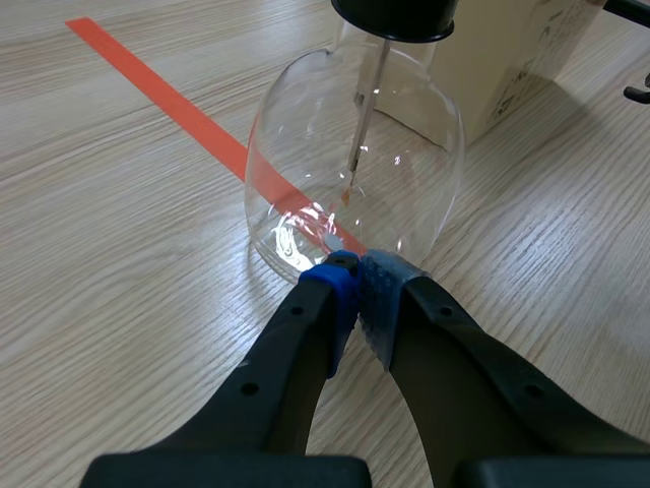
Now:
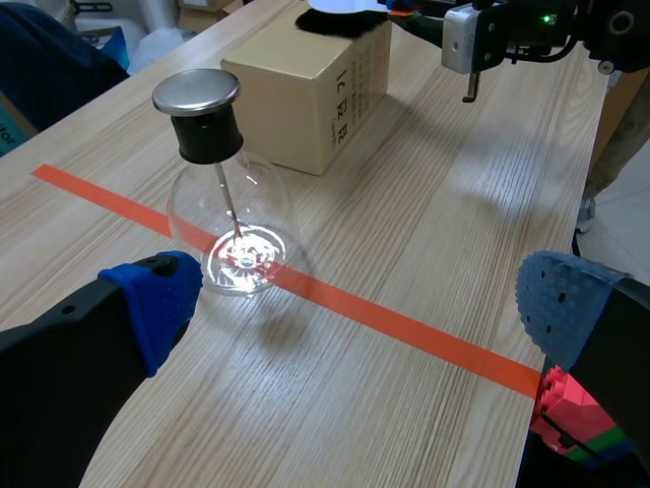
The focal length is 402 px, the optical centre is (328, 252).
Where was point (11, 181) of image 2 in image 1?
[35, 23]
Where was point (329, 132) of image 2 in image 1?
[500, 94]
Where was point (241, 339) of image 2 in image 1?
hidden
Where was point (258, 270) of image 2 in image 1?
hidden
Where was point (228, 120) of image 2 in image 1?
out of view
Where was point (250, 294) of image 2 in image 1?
hidden
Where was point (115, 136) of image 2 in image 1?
[189, 16]
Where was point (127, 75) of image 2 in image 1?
out of view
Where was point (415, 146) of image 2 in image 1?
[593, 160]
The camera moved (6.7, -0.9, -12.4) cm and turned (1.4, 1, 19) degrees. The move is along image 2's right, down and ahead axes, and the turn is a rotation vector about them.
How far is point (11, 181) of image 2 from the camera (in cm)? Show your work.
In image 1: (35, 23)
Lens distortion: small
Without the rotation = (35, 23) rotated by (-1.4, -1, -19) degrees = (-30, 141)
Disparity in x = -30 - 11 = -41 px
Pixels from centre = -30 - 328 = -358 px
Depth = (focal length · move right - pixels from centre · move ahead) / disparity = (402 · 6.7 - (-358) · (-12.4)) / (-41) = (2693.4 - 4439.2) / (-41) = -1745.8 / (-41) = 42.6 cm
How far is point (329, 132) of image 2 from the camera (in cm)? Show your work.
In image 1: (500, 94)
Lens distortion: small
Without the rotation = (500, 94) rotated by (-1.4, -1, -19) degrees = (432, 61)
Disparity in x = 432 - 329 = 103 px
Pixels from centre = 432 - 328 = 104 px
Depth = (focal length · move right - pixels from centre · move ahead) / disparity = (402 · 6.7 - 104 · (-12.4)) / 103 = (2693.4 - (-1289.6)) / 103 = 3983 / 103 = 38.7 cm
